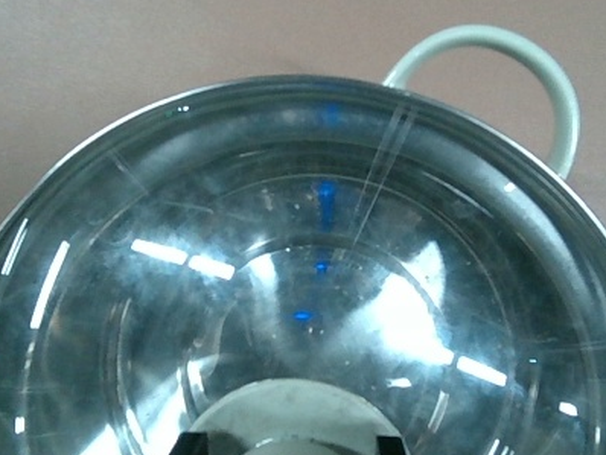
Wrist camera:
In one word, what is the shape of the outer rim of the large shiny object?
Round
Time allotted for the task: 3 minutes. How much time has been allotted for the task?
3 minutes
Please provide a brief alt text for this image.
Reflective cookware on a plain surface
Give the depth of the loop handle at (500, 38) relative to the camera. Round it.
32 centimetres or so.
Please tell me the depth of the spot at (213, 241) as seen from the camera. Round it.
Close to 25 centimetres.
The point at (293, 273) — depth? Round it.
It's roughly 28 centimetres from the lens.
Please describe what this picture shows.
The picture shows a close view from above of a shiny, round piece of cookware with bright reflections and a pale green loop at its side, resting on a brownish surface.
